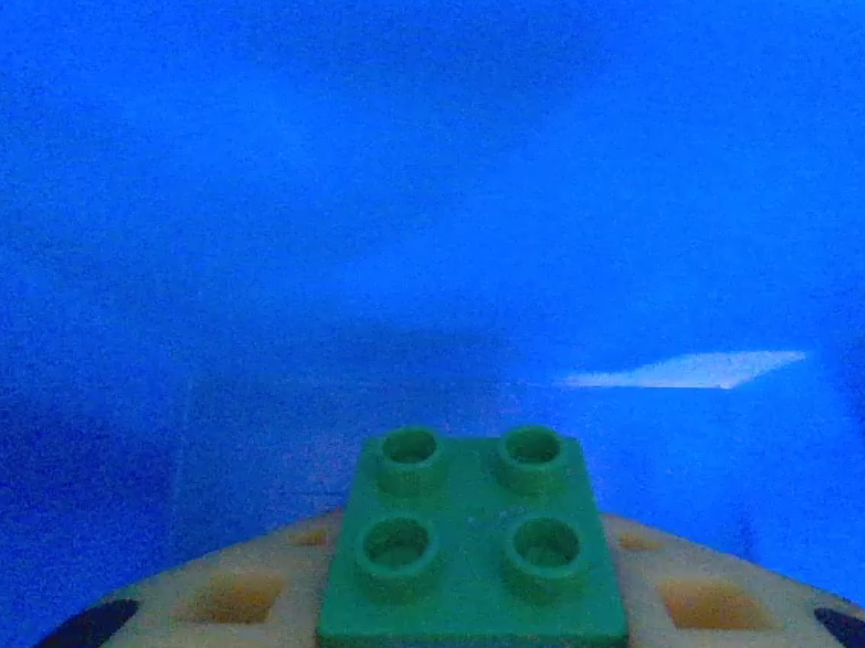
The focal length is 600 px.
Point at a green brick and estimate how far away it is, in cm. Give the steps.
Location: (472, 549)
Edge pixels: (333, 560), (610, 560)
Apparent size = 610 - 333 = 277 px
True size ≈ 3.2 cm
Distance from the camera = focal length * true size / apparent size = 600 * 3.2 / 277 = 6.9 cm
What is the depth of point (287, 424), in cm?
14.2
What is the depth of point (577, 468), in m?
0.080
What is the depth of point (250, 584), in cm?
7.0
